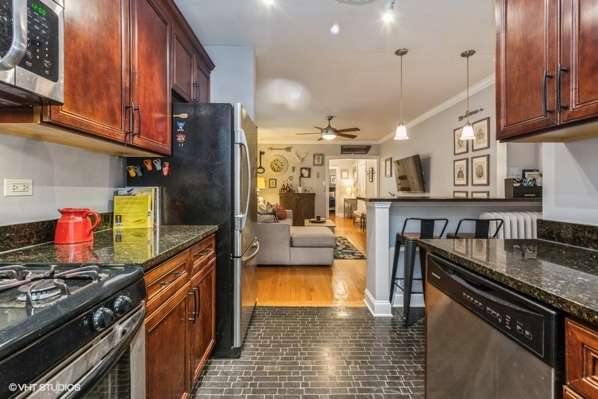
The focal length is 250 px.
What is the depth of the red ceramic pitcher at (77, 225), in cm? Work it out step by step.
Edges: (56, 223), (99, 223)
Physical span ≈ 21.2 cm
Span in pixels = 99 - 56 = 43 px
Depth = focal length * physical span / span in pixels = 250 * 21.2 / 43 = 123.3 cm
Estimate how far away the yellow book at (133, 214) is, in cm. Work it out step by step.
Edges: (113, 212), (153, 212)
Physical span ≈ 25.8 cm
Span in pixels = 153 - 113 = 40 px
Depth = focal length * physical span / span in pixels = 250 * 25.8 / 40 = 161.2 cm
